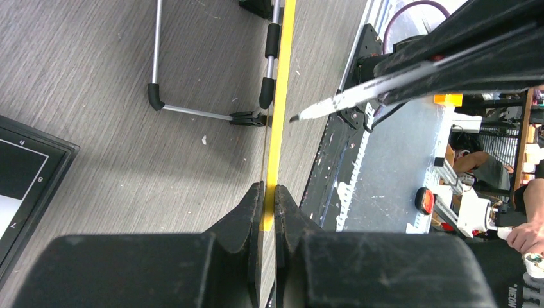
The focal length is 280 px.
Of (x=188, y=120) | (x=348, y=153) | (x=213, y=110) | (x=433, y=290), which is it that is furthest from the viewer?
(x=348, y=153)

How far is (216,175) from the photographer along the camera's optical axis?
0.331 m

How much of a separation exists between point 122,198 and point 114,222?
0.024 m

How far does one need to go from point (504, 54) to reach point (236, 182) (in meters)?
0.288

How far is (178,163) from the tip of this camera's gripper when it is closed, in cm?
18.0

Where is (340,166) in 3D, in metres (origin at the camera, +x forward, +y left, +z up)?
(0.497, -0.123, -0.019)

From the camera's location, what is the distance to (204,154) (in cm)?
32.0

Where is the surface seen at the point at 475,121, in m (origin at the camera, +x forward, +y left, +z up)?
(3.266, -2.419, 0.407)

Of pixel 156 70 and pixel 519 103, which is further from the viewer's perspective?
pixel 519 103

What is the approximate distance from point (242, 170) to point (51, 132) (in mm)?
197

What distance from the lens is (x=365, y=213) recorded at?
0.566 metres

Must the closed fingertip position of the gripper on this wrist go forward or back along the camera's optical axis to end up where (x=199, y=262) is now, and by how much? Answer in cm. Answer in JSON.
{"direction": "back", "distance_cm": 11.8}

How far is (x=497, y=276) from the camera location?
0.898 meters

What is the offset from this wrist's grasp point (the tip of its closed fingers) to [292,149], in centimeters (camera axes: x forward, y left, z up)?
(26.6, -3.3, 2.8)

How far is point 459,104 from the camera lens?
84.7 cm

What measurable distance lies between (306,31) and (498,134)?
12.286ft

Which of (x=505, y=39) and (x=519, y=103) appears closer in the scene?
(x=505, y=39)

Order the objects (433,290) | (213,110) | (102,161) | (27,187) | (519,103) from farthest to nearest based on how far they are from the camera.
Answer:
(519,103), (213,110), (102,161), (27,187), (433,290)

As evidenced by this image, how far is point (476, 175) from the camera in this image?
9.207 feet

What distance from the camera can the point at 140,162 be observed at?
0.273 m

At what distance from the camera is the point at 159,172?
28.6cm

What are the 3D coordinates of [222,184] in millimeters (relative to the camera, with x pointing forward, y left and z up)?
(338, 60, -35)

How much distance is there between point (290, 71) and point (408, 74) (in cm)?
28.0

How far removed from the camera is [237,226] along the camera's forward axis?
86 mm

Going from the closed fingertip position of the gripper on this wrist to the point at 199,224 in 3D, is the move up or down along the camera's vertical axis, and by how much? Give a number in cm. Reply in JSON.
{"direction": "down", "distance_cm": 6.2}

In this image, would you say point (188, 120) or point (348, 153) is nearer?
point (188, 120)

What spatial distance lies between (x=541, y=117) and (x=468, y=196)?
204.6 cm
